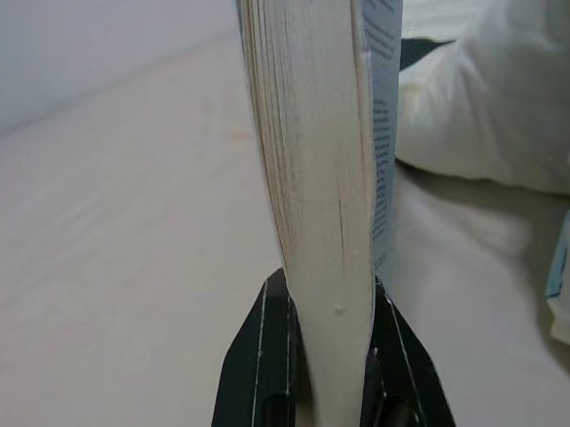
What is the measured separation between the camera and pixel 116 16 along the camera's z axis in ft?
2.676

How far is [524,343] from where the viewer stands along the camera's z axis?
0.610ft

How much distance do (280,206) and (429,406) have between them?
0.140 ft

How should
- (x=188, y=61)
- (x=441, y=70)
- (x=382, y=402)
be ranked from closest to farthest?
(x=382, y=402) < (x=441, y=70) < (x=188, y=61)

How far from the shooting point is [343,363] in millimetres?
75

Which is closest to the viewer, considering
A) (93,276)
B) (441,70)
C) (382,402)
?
(382,402)

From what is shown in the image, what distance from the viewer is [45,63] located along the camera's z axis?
33.13 inches

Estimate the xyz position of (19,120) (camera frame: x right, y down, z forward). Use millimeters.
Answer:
(-593, -208, 889)

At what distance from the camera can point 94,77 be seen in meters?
0.859

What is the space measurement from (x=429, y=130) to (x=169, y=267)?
232 millimetres

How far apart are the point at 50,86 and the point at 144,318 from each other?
0.776 metres

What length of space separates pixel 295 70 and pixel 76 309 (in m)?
0.335

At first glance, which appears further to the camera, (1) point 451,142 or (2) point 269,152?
(1) point 451,142

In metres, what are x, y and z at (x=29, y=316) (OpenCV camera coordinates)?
(-0.225, 0.091, 0.352)

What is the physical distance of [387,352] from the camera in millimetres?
69

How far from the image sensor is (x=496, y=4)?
0.646ft

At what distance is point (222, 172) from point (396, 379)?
1.285ft

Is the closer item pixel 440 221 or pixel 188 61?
pixel 440 221

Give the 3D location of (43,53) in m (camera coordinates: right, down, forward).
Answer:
(-0.505, -0.336, 0.833)

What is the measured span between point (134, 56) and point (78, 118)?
187mm

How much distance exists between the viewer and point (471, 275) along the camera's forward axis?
0.224 metres

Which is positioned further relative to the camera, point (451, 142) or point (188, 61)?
point (188, 61)

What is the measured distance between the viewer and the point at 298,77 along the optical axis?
7.2 centimetres
